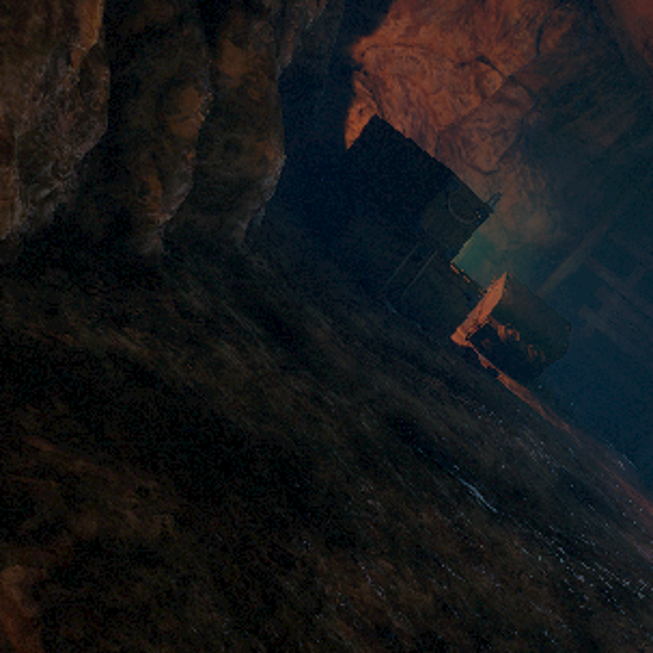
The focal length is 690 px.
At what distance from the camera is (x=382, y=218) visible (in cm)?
883

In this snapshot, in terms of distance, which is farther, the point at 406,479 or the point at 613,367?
the point at 613,367

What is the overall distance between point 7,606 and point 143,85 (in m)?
3.05

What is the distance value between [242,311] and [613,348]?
11754mm

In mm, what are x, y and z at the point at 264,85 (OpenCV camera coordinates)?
(-378, -1612, 4923)

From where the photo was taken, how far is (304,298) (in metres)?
6.03

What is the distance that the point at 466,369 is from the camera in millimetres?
7711

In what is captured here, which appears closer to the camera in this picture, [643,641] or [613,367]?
[643,641]

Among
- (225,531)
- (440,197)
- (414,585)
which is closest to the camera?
(225,531)

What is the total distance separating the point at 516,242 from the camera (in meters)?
14.0

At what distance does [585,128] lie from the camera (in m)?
13.0

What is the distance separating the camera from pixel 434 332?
8648 millimetres

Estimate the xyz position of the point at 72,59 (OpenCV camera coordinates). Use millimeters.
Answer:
(-890, -953, 2746)

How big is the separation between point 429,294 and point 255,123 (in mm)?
4701

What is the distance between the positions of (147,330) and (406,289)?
241 inches

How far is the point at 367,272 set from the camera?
903 cm

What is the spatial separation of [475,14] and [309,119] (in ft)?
11.7

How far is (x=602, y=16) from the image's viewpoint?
1082cm

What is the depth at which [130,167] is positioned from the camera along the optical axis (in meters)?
3.78

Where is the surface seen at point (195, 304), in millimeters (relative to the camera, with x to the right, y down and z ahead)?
(-668, -98, 3839)

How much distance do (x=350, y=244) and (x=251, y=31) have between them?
439 cm

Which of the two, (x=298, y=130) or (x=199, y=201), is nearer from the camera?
(x=199, y=201)

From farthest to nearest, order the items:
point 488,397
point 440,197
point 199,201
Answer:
point 440,197, point 488,397, point 199,201
